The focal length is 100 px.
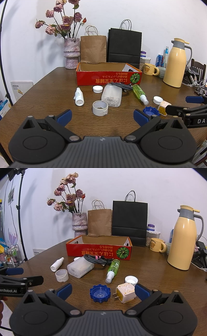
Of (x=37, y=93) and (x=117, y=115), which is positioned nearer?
(x=117, y=115)

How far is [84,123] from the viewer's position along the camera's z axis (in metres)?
0.23

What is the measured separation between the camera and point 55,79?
0.51 metres

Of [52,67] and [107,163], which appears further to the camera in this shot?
[52,67]

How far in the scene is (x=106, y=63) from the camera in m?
0.64

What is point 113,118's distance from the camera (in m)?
0.26

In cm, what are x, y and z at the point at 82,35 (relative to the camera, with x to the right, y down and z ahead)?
(-17.3, -42.2, 71.2)

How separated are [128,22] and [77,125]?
2.756 feet

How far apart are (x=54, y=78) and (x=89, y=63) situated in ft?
0.81

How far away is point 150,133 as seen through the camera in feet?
0.20

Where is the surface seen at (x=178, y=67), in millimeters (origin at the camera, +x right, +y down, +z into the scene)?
(452, -113, 445)

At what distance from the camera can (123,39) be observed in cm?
64.8

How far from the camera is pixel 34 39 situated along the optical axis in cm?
66.8

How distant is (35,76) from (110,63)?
0.78 meters

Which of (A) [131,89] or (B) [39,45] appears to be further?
(B) [39,45]

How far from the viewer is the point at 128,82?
475 millimetres

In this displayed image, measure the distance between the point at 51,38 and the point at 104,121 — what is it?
82.5 cm

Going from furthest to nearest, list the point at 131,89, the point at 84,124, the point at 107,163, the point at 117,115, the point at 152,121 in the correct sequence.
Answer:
the point at 131,89
the point at 117,115
the point at 84,124
the point at 152,121
the point at 107,163

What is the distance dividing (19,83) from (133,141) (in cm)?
125.8

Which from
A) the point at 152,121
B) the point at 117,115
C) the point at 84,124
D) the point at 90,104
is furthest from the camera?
the point at 90,104

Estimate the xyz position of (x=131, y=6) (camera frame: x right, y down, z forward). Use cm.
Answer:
(24.8, -70.4, 60.9)

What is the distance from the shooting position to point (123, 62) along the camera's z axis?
2.347ft

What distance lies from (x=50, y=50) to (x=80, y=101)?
706 mm
